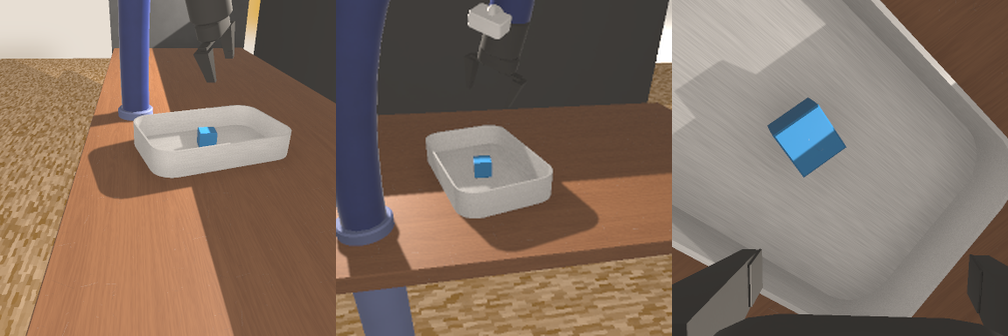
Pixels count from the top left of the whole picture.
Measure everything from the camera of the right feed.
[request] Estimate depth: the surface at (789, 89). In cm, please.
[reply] 28.9 centimetres or so.
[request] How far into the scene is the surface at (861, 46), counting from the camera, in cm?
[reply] 29.3 centimetres from the camera.
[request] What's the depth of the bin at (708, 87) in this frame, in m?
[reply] The bin at (708, 87) sits about 0.275 metres away.
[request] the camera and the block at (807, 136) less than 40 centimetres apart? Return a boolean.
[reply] true
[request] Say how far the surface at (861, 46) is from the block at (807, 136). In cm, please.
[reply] Just about 8.2 centimetres.
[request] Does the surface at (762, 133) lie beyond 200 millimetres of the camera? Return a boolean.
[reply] true
